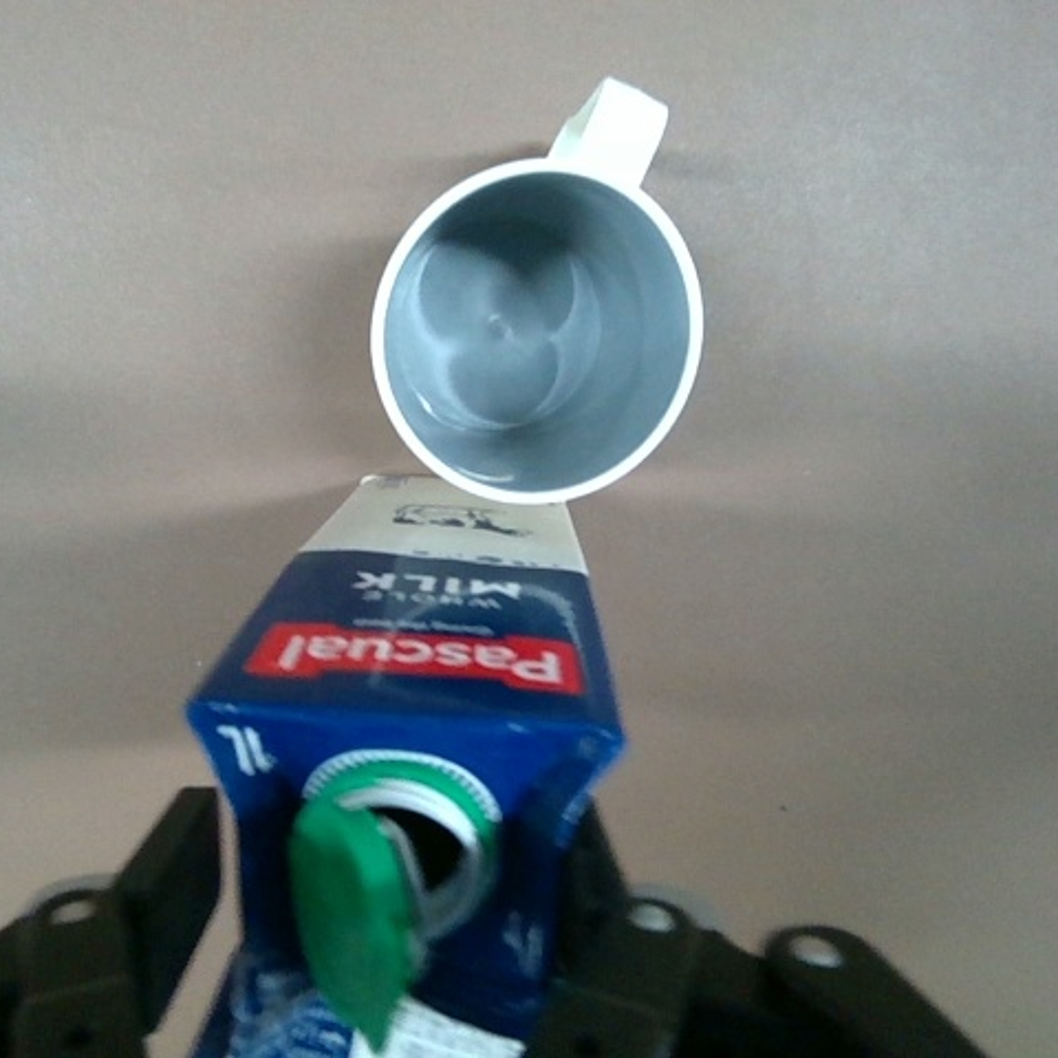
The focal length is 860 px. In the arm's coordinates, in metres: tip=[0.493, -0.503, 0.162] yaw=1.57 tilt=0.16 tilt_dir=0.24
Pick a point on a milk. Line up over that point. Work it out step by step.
Milk: at (415, 662)
Spot straight below the gripper: (385, 861)
Error right in the image ≈ 0.007 m
Error up in the image ≈ 0.047 m
Image right, in the arm's axes = (cos(yaw), sin(yaw)) = (cos(1.57), sin(1.57)) = (0.001, 1.000)
Image up, in the arm's axes = (-sin(yaw), cos(yaw)) = (-1.000, 0.001)
Move = error right × image right + error up × image up = 0.007 × (0.001, 1.000) + 0.047 × (-1.000, 0.001) = (-0.047, 0.007) m
New position = tip + move = (0.493, -0.503) + (-0.047, 0.007) = (0.446, -0.496) m
Distance to move = √((-0.047)² + 0.007²) = 0.048 m
Lined up to begin with (within 0.02 m)? 0.048 ≥ 0.02, so no
